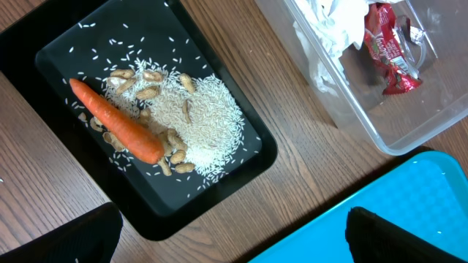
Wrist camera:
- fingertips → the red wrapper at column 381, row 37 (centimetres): 26
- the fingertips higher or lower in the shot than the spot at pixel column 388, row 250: higher
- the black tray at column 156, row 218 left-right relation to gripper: left
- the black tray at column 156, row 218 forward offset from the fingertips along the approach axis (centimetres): 15
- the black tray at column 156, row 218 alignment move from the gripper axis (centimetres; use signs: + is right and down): -10, 16
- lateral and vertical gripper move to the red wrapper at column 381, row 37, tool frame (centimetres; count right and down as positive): 16, -5
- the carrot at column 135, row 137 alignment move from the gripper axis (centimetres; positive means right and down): -11, 5
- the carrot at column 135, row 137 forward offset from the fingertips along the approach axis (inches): 6
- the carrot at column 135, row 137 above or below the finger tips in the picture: above
